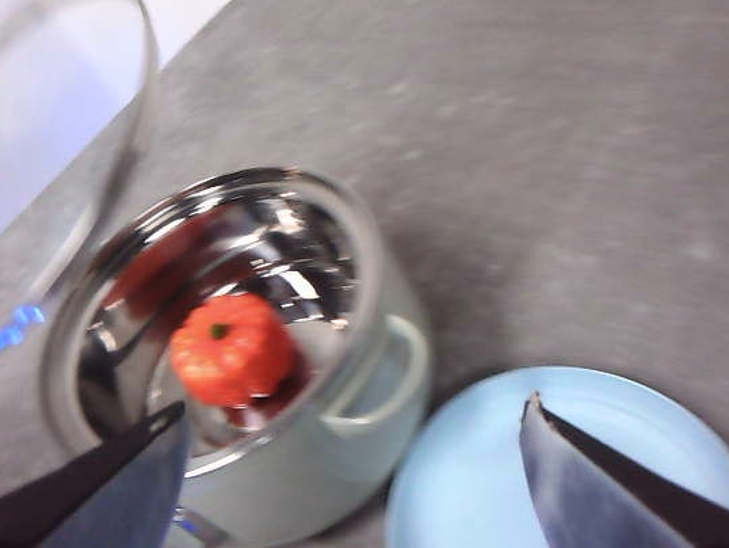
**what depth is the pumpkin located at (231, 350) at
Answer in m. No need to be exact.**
about 0.39 metres

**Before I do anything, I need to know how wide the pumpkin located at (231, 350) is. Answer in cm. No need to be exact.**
about 8 centimetres

